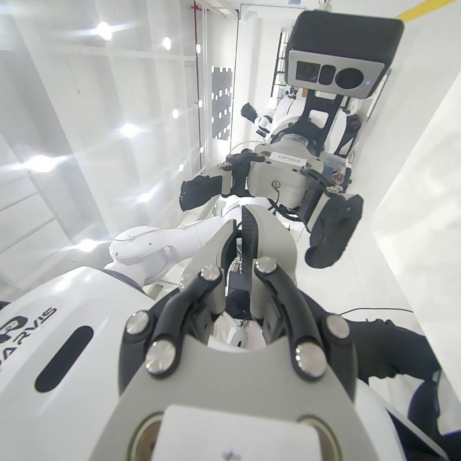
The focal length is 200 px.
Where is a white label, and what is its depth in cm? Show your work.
Position in the image: (194, 436)
Edges: (159, 435), (317, 435)
Size in pixels = 317 - 159 = 158 px
True size ≈ 3.6 cm
Distance from the camera = focal length * true size / size in pixels = 200 * 3.6 / 158 = 4.6 cm
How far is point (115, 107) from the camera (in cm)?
373.4
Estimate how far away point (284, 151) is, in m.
0.201
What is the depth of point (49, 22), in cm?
274.0
